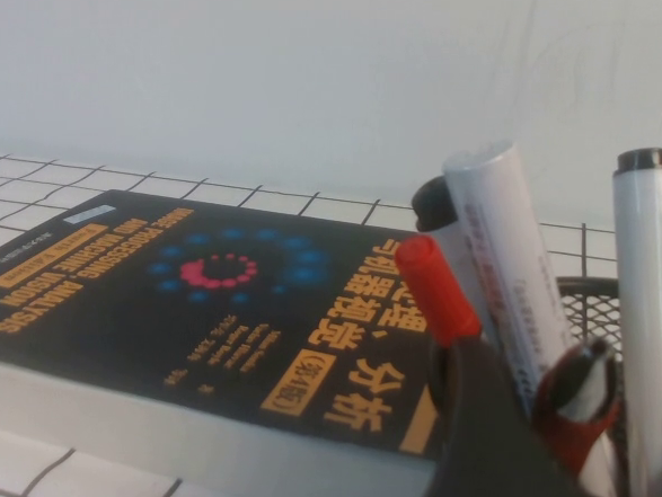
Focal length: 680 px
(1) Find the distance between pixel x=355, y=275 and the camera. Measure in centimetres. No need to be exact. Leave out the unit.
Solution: 33
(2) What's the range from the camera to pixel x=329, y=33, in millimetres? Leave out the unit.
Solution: 473
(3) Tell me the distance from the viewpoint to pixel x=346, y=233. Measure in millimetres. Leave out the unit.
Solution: 377
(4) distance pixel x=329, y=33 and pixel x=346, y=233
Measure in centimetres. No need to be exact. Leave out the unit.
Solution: 17
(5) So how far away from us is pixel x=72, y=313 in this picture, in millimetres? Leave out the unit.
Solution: 297
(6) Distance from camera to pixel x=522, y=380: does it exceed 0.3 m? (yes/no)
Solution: no
